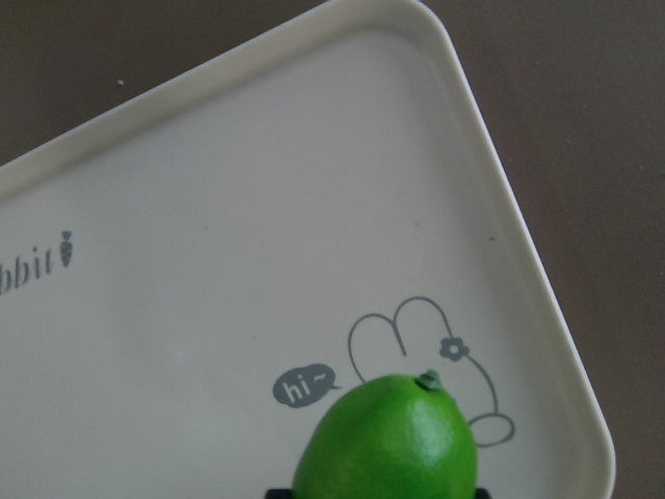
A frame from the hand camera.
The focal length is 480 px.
Q: Could you check which is nearer to the camera, the point at x=474, y=305 or the point at x=130, y=391? Reply in plain English.
A: Checking the point at x=474, y=305 against the point at x=130, y=391, the one with less depth is the point at x=474, y=305.
Q: Could you check which is nearer to the camera, the point at x=575, y=418 or the point at x=216, y=404? Reply in plain English.
A: Checking the point at x=575, y=418 against the point at x=216, y=404, the one with less depth is the point at x=575, y=418.
Q: Find the depth of the point at x=287, y=245. No need to be exact. Reply in plain English.
A: The point at x=287, y=245 lies at roughly 21 centimetres from the camera.
Q: Report the depth value at the point at x=437, y=352. No need to be exact. Reply in plain English.
A: The z-distance from the camera to the point at x=437, y=352 is 19 centimetres.
Q: Find the distance between the point at x=575, y=418 and the point at x=327, y=390. No need to be exact. Reply in plain English.
A: The direct distance between the point at x=575, y=418 and the point at x=327, y=390 works out to 10 centimetres.
Q: How far is the point at x=130, y=391 to the point at x=474, y=305? No need to be exact. Reply in plain English.
A: A straight line from the point at x=130, y=391 to the point at x=474, y=305 would be 16 centimetres long.
